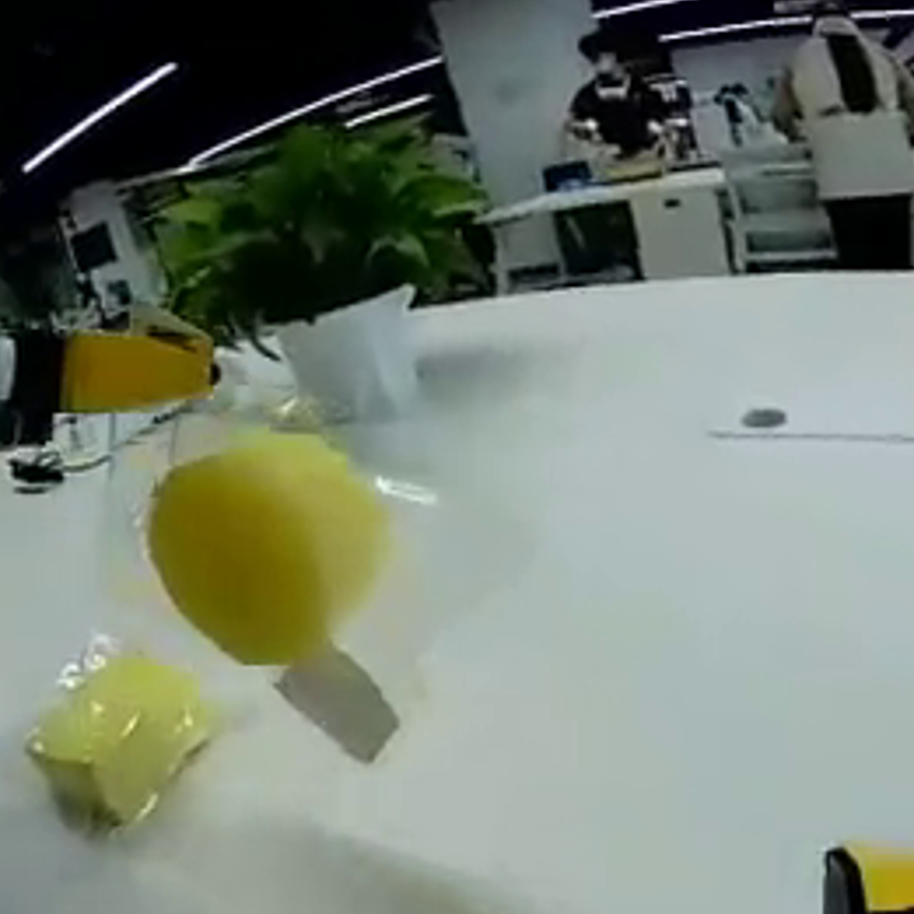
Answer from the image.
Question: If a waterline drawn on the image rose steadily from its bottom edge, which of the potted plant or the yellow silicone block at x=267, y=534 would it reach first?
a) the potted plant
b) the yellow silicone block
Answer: b

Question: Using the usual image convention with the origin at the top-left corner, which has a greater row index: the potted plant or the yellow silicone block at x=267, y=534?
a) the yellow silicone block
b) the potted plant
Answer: a

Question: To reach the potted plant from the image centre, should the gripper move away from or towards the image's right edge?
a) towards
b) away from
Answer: b

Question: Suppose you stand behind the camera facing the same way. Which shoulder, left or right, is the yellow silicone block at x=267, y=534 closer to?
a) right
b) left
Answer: b

